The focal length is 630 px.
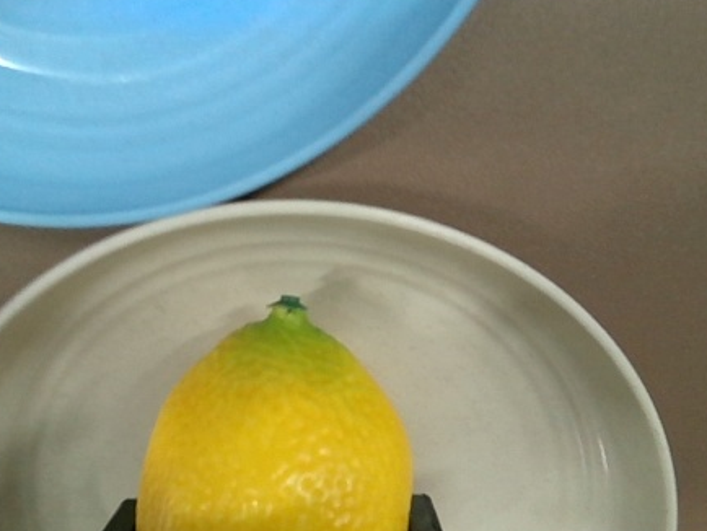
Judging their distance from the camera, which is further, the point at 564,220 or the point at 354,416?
the point at 564,220

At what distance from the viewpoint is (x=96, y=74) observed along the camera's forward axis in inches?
5.34

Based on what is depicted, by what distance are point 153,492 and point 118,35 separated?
9.6 cm

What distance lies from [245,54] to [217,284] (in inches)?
2.05

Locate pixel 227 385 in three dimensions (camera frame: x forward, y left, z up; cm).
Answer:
(12.4, 2.5, -2.4)

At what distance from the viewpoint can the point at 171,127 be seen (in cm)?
13.5

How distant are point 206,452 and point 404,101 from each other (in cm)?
8.9

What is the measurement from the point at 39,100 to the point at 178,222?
0.043 meters

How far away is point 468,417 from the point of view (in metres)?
0.163

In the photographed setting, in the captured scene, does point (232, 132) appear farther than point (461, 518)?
No

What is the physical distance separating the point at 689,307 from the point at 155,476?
140mm

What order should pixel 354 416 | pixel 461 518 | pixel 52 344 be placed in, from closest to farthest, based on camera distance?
pixel 354 416 → pixel 52 344 → pixel 461 518

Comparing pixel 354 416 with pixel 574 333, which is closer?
pixel 354 416

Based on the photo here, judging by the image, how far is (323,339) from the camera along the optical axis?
13.6 cm

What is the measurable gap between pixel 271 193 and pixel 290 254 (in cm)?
1.6

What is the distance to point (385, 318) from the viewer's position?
155mm

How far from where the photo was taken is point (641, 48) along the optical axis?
15.1cm

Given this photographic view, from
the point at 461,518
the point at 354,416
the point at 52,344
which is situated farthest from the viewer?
the point at 461,518

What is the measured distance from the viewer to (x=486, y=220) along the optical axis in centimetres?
15.9

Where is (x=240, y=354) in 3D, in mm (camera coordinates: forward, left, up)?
(129, 24, -18)

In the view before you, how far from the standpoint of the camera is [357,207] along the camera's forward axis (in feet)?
0.454

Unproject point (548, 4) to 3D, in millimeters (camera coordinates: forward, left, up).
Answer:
(146, -44, 59)

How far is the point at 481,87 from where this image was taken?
0.493ft
